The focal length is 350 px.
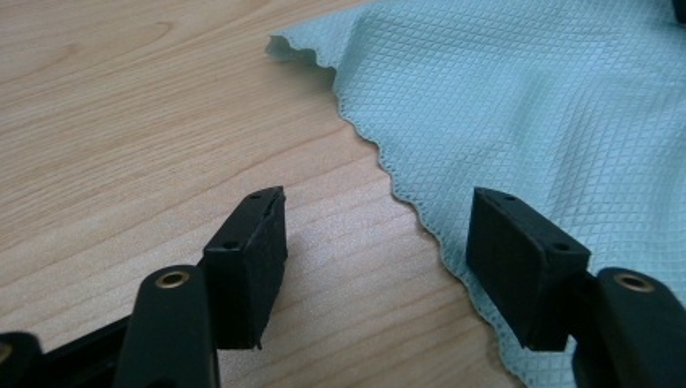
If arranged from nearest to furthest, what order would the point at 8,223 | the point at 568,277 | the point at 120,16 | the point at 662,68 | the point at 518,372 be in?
1. the point at 568,277
2. the point at 518,372
3. the point at 8,223
4. the point at 662,68
5. the point at 120,16

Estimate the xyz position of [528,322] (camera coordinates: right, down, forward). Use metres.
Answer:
(0.036, 0.025, 0.069)

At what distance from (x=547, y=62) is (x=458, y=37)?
4.1 cm

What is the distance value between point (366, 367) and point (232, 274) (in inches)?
1.90

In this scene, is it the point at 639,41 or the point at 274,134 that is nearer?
the point at 274,134

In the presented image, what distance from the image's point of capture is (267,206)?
0.08 meters

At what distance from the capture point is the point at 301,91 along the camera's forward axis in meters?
0.14

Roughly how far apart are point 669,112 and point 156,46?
21.1 centimetres

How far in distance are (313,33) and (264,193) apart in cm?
8.6

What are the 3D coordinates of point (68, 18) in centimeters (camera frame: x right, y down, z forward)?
(-13.3, -8.5, 16.9)

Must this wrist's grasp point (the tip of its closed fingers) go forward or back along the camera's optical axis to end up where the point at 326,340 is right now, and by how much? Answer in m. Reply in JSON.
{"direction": "back", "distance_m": 0.018}

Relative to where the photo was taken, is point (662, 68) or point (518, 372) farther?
point (662, 68)

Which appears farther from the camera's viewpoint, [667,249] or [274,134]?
[274,134]

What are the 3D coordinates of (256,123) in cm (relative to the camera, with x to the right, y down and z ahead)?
(-3.3, -2.7, 13.5)

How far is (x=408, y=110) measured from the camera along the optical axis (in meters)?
0.14

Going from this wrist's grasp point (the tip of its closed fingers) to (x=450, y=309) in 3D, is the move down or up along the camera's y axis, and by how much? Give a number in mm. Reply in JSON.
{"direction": "down", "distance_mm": 25}

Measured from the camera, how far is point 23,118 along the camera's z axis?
0.14m

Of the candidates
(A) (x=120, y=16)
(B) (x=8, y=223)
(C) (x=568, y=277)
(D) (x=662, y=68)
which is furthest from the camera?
(A) (x=120, y=16)

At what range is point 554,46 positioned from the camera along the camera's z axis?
153 millimetres

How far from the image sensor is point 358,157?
0.416 ft

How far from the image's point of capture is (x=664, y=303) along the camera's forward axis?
57 mm

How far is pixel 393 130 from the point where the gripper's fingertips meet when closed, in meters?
0.04

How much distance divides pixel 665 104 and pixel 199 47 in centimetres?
19.1

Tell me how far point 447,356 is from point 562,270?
43 millimetres

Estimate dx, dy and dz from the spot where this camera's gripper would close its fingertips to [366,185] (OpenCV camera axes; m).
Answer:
(-0.002, -0.011, 0.007)

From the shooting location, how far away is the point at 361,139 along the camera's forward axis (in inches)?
5.16

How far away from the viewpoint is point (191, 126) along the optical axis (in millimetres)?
134
